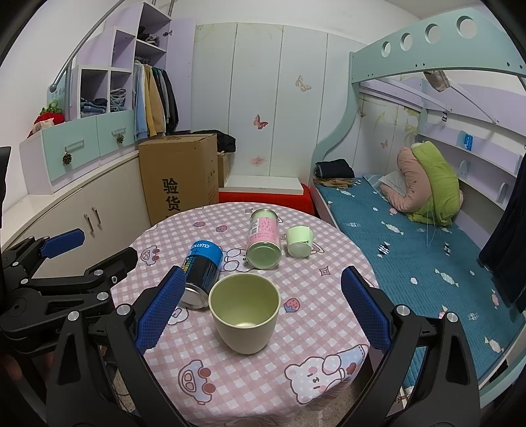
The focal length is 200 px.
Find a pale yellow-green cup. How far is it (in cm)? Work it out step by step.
Position in the image: (300, 237)
Edge pixels: (299, 226), (299, 257)
Span in the image = 257 - 226 = 31 px
True span: about 6.6 cm
Distance from the camera = focal length * true span / span in the image = 200 * 6.6 / 31 = 42.6 cm
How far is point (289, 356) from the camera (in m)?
0.229
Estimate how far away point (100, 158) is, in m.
0.816
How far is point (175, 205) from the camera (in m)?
1.203
